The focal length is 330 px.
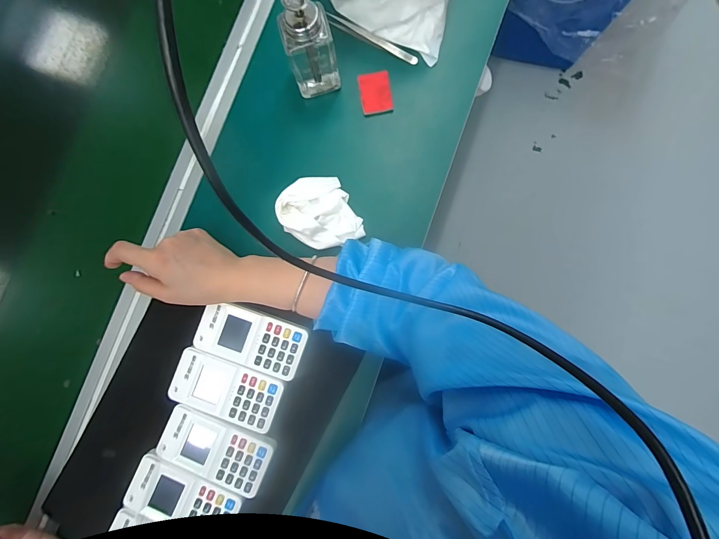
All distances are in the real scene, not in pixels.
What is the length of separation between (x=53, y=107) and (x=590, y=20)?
50.03 inches

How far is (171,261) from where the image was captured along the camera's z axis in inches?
12.86

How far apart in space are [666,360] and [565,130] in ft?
2.828

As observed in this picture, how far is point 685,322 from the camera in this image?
3.688 feet

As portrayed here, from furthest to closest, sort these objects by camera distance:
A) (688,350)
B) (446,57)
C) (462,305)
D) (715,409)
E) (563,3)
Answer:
(688,350)
(715,409)
(563,3)
(446,57)
(462,305)

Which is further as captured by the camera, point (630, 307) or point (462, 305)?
point (630, 307)

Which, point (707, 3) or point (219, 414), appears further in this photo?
point (707, 3)

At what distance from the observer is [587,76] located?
117.5 centimetres

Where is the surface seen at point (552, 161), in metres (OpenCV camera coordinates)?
(0.699, -0.391, 1.194)

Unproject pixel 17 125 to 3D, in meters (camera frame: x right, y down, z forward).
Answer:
(-0.564, -0.237, 0.544)

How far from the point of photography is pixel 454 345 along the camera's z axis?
267 mm

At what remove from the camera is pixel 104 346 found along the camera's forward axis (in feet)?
1.315

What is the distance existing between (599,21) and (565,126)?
1.195 feet

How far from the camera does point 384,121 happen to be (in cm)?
42.6

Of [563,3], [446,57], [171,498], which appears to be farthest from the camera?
[563,3]

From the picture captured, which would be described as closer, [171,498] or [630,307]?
[171,498]

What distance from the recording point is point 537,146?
46.19 inches

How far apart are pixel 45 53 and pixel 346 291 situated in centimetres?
70.0

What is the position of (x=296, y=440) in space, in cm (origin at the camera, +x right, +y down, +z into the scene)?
(-7.0, 18.8, 36.3)

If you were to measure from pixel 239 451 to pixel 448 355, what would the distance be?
0.252 m

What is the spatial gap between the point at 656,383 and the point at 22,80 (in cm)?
180.3

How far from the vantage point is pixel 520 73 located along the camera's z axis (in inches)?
46.84

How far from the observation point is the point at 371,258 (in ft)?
1.116
